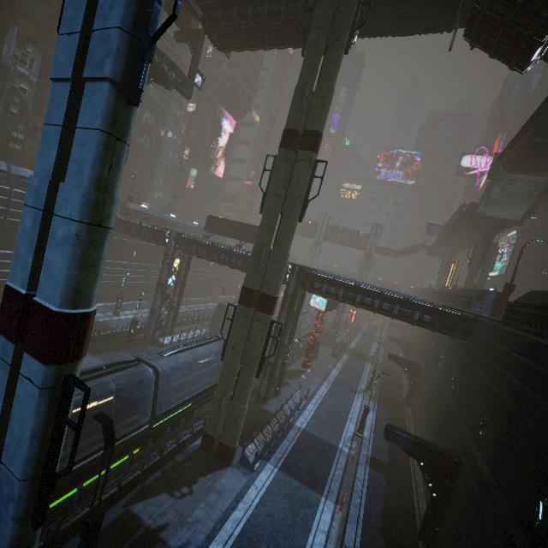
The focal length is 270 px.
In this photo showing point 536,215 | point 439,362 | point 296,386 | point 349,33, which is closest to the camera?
point 349,33

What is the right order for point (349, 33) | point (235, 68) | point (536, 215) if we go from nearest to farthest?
point (349, 33) < point (536, 215) < point (235, 68)

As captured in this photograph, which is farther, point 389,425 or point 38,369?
point 389,425

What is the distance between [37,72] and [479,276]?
2390 inches

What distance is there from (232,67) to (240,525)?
241 ft

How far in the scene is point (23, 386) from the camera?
565 centimetres

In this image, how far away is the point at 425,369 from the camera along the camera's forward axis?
2873cm

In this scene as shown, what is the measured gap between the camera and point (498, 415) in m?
11.7

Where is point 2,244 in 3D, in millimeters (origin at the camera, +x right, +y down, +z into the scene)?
(-26040, -2839, 26328)

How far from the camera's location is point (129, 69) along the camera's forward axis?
518 centimetres

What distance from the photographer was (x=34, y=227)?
5738 mm

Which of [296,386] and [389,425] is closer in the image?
[389,425]

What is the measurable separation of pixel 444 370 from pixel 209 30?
1297 inches

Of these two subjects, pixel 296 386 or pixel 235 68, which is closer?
pixel 296 386

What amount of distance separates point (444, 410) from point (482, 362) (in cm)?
586

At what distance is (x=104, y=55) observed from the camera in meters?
5.09

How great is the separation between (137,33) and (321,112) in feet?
36.7

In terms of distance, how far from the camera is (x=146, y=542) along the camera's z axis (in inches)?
431

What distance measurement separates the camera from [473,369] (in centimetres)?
1583

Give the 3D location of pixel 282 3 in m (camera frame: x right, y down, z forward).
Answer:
(0.55, -18.15, 18.41)

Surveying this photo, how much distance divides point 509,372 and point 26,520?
16.6 metres

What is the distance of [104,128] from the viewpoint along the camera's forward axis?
5.18m

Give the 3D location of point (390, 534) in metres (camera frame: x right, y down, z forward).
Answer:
(6.01, 13.50, 14.19)
